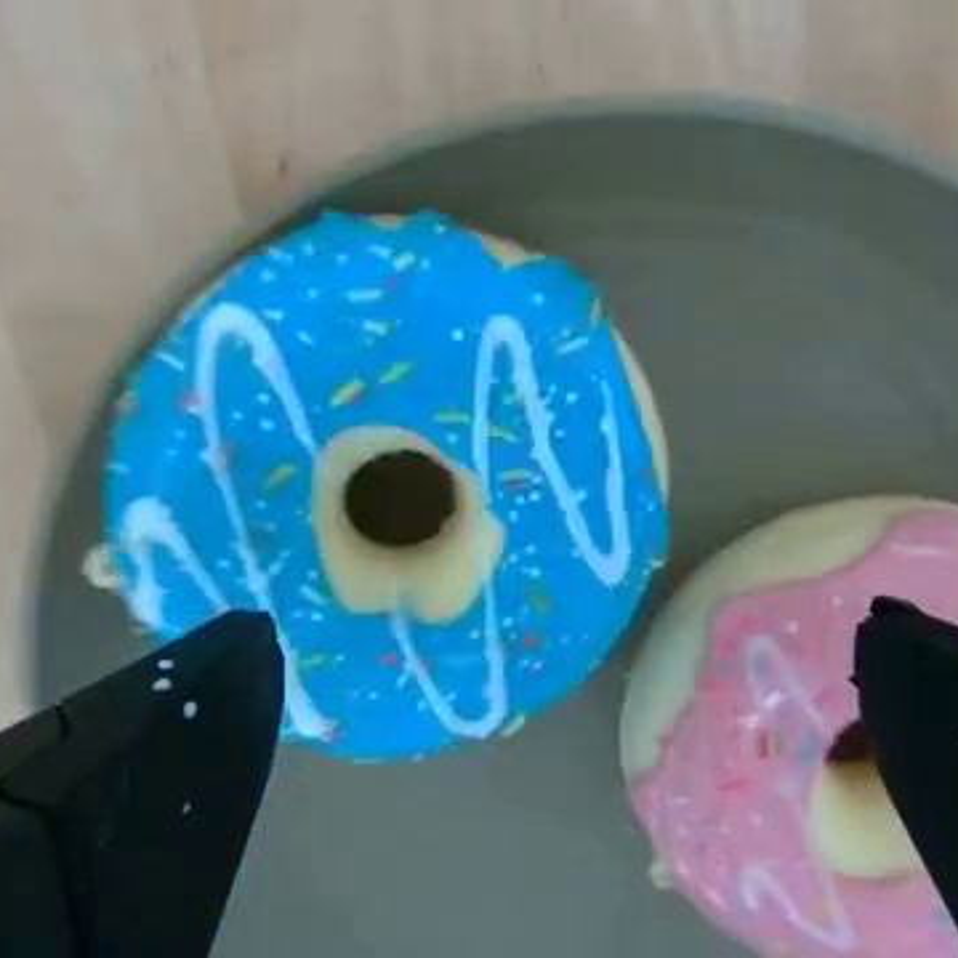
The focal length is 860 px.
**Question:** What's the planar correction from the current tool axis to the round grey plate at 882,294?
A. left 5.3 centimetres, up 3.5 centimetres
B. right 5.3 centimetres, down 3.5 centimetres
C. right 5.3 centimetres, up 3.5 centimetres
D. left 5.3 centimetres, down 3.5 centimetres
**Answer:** C

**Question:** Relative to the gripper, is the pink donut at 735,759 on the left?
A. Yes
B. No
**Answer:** B

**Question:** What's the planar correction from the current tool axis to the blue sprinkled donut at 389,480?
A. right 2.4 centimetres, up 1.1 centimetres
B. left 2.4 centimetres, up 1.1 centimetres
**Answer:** B

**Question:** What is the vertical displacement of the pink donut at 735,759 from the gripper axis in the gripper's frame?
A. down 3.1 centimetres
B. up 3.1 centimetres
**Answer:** A

